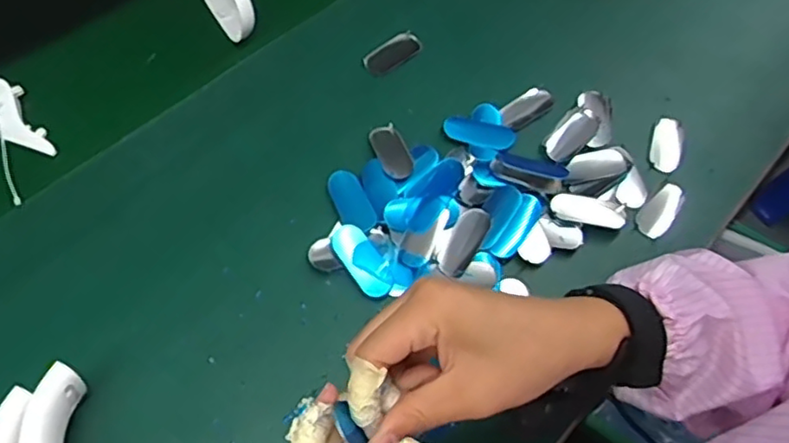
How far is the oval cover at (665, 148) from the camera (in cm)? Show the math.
Opposite edges: (671, 118), (661, 172)
Physical size ≈ 4.8 cm
Size in the image = √((671 - 661)² + (172 - 118)²) = 55 px
Focal length ≈ 630 px
Distance from the camera = focal length · physical size / size in the image = 630 · 4.8 / 55 = 55.0 cm
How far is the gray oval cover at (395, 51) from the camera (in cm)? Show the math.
Opposite edges: (366, 70), (417, 37)
Physical size ≈ 5.5 cm
Size in the image = √((417 - 366)² + (70 - 37)²) = 61 px
Distance from the camera = focal length · physical size / size in the image = 630 · 5.5 / 61 = 56.8 cm
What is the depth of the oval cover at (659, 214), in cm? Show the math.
Opposite edges: (640, 232), (682, 190)
Physical size ≈ 4.9 cm
Size in the image = √((682 - 640)² + (232 - 190)²) = 59 px
Distance from the camera = focal length · physical size / size in the image = 630 · 4.9 / 59 = 52.3 cm
